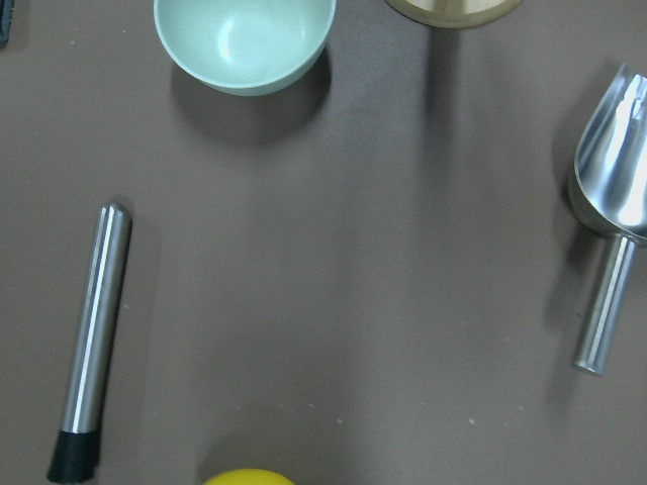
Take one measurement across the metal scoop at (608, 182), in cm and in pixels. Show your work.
Actual span ≈ 18.8 cm
Endpoints: (608, 89), (608, 353)
Apparent span = 353 - 89 = 264 px
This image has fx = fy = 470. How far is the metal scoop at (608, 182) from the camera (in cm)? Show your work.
Depth = focal length × actual span / apparent span = 470 × 18.8 / 264 = 33.5 cm
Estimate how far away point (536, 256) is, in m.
0.354
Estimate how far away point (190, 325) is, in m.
0.366
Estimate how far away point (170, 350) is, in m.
0.365
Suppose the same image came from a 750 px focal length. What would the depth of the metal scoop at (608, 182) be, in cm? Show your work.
Depth = focal length × actual span / apparent span = 750 × 18.8 / 264 = 53.4 cm
